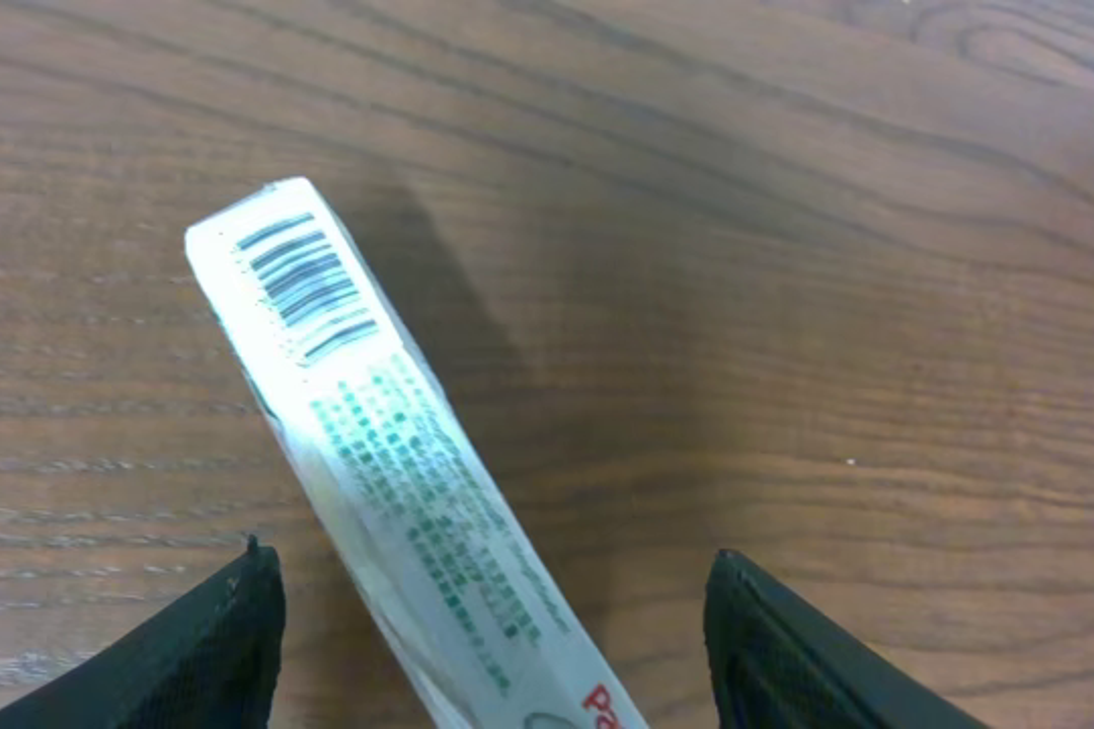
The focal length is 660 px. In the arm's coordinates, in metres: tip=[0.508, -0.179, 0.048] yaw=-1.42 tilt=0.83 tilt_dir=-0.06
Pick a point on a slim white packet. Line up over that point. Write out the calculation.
Slim white packet: pixel (497, 655)
Spot straight below the gripper: (487, 603)
Offset right in the picture ≈ 0.002 m
Offset up in the picture ≈ -0.007 m
Picture right, in the arm's axes = (cos(yaw), sin(yaw)) = (cos(-1.42), sin(-1.42)) = (0.150, -0.989)
Picture up, in the arm's axes = (-sin(yaw), cos(yaw)) = (0.989, 0.150)
Move = offset right × picture right + offset up × picture up = 0.002 × (0.150, -0.989) + (-0.007) × (0.989, 0.150) = (-0.007, -0.003) m
Goal = tip + move = (0.508, -0.179) + (-0.007, -0.003) = (0.501, -0.182) m
Length of the move = √((-0.007)² + (-0.003)²) = 0.008 m
Lined up before moving (within 0.02 m)? 0.008 < 0.02, so yes
